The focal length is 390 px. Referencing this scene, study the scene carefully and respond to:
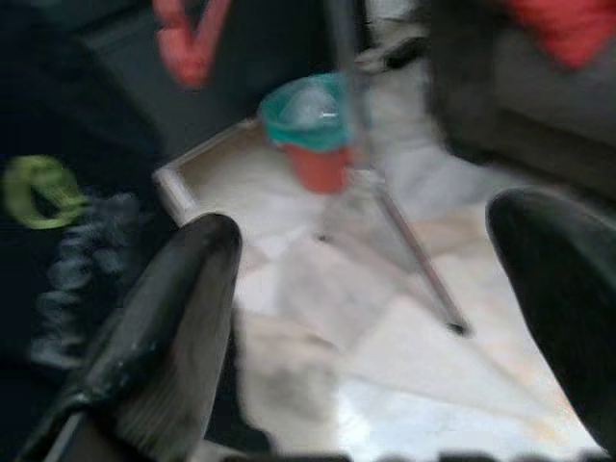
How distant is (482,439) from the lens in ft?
2.108

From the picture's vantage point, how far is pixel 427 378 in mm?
727

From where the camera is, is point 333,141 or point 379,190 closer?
point 379,190

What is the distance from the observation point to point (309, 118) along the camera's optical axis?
102.0 cm

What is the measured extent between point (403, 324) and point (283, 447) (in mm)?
331

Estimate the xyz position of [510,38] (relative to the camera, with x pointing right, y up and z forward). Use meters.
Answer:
(0.415, 0.383, 0.795)

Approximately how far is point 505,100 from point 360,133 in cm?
46.1

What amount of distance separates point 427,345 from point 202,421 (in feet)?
2.501

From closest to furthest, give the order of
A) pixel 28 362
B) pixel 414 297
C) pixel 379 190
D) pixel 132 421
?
pixel 132 421
pixel 28 362
pixel 379 190
pixel 414 297

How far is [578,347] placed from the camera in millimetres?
70

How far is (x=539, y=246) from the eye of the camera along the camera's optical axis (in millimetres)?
80

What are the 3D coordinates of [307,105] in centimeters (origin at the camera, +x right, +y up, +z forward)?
(-0.4, 31.7, 102.8)

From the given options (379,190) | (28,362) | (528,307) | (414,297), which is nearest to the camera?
(528,307)

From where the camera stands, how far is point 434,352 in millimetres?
757

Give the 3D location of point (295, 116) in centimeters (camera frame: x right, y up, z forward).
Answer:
(-3.7, 29.1, 104.3)

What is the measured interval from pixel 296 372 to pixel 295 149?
549mm

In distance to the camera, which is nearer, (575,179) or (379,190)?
(379,190)

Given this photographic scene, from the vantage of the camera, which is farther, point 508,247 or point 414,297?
point 414,297

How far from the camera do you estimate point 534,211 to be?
0.083 m

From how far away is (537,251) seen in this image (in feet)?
0.265

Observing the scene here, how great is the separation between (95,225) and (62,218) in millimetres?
35

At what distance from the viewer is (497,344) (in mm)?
743

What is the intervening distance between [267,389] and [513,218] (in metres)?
0.783
